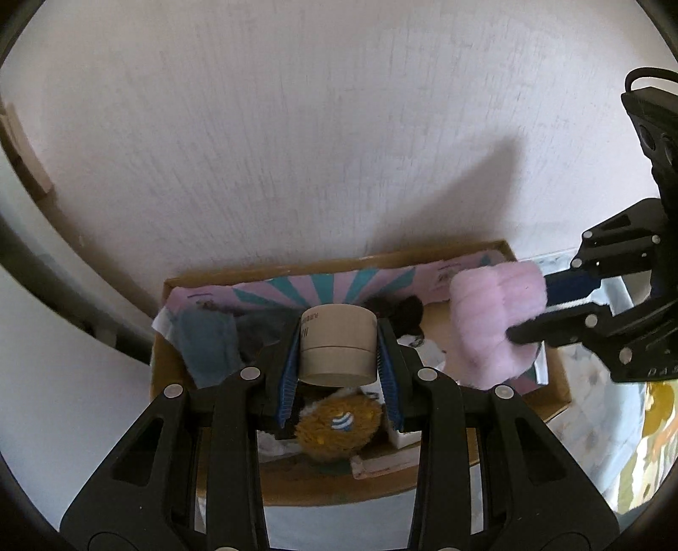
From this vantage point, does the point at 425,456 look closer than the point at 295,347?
Yes

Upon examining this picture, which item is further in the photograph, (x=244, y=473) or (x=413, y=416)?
(x=413, y=416)

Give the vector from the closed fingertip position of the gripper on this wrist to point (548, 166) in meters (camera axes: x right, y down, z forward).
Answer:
(0.204, -0.142, 0.043)

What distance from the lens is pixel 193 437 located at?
2.47 inches

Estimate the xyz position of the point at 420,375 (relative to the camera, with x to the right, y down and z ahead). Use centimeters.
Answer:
(2.8, 3.3, 8.0)

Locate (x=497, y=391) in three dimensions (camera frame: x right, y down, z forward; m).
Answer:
(0.052, 0.037, 0.068)

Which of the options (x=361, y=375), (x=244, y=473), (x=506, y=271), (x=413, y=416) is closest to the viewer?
(x=244, y=473)

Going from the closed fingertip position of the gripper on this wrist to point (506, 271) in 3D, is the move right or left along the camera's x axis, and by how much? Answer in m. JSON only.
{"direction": "right", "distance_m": 0.118}

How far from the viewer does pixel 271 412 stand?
0.069 metres

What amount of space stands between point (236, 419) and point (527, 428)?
85mm

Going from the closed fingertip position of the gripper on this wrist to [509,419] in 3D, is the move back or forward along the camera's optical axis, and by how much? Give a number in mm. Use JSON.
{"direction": "back", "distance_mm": 75}

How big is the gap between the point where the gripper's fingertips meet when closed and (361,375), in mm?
27

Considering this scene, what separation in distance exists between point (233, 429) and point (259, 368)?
0.104ft

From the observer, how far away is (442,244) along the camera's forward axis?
0.796 ft

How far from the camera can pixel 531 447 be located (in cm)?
4.8

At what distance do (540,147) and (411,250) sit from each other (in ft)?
0.533

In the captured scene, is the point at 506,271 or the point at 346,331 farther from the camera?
the point at 506,271

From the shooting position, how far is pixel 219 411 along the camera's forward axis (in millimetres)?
62

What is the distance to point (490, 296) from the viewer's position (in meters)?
0.150

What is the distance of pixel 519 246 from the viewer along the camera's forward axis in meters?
0.282

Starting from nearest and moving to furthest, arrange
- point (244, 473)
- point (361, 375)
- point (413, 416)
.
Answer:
1. point (244, 473)
2. point (413, 416)
3. point (361, 375)

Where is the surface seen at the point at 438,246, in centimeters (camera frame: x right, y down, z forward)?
(9.8, -3.0, 24.2)

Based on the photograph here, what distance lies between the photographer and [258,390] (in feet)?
0.257

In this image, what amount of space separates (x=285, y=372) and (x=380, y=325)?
0.168ft

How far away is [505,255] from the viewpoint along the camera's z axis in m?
0.244

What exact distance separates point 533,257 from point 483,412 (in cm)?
37.2
